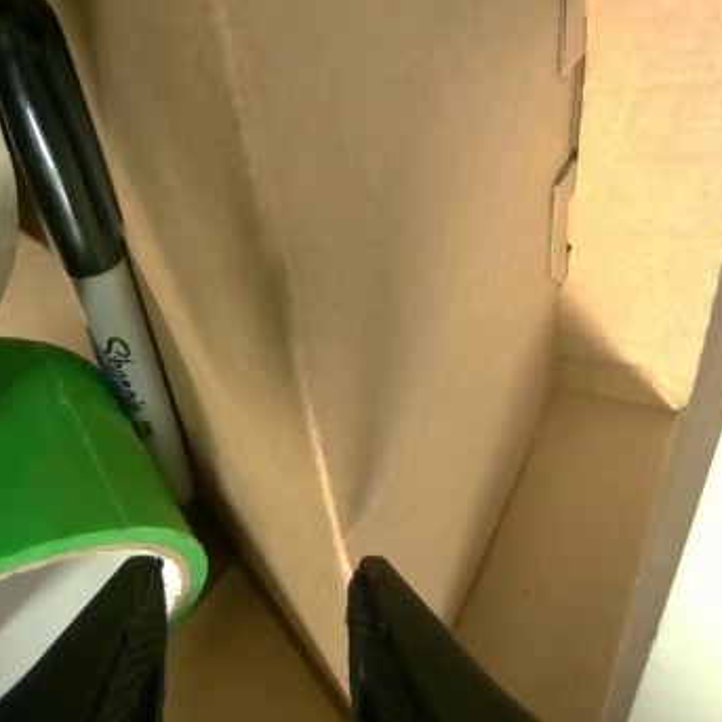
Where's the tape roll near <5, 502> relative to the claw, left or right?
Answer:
left
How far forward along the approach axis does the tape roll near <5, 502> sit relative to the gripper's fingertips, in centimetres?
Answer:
~1.7 centimetres
